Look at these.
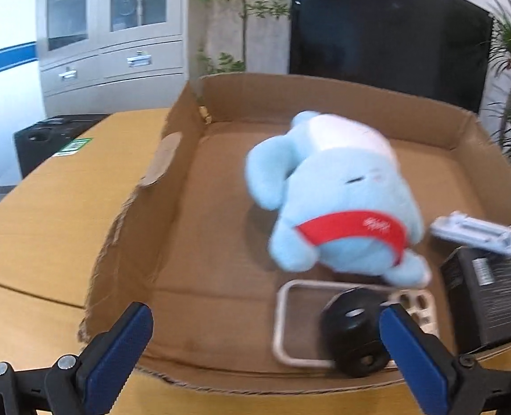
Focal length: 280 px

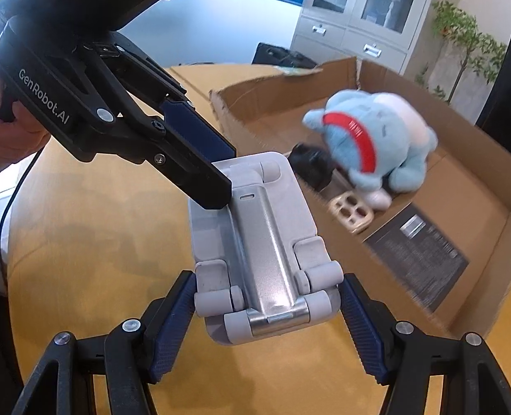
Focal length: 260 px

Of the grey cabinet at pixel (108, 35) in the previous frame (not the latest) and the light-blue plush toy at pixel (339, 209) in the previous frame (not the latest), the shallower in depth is the light-blue plush toy.
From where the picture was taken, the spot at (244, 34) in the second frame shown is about 134.3 centimeters away.
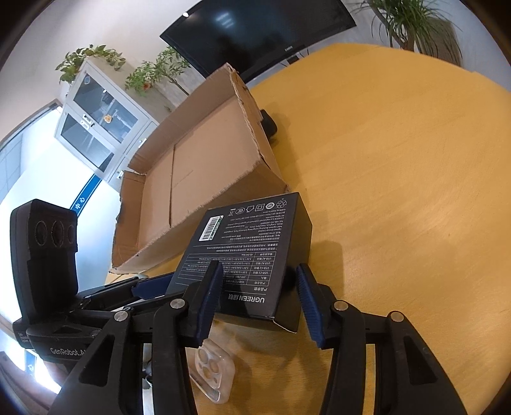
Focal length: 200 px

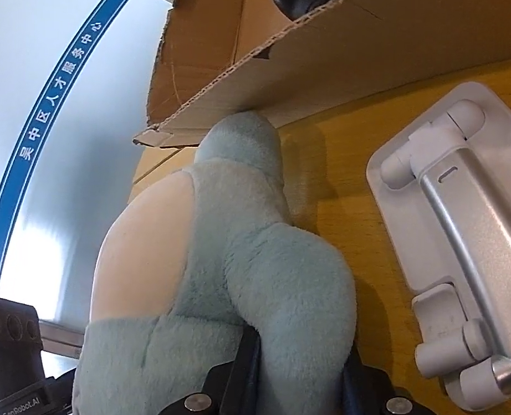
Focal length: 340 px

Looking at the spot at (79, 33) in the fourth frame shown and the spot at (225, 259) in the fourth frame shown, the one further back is the spot at (79, 33) in the fourth frame shown.
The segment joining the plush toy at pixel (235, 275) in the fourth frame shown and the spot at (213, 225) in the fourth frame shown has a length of 2.0 centimeters.
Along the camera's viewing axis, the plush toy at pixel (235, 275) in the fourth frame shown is 12.1 centimeters out.
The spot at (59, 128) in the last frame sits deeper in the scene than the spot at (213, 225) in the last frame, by 105.2 centimeters.
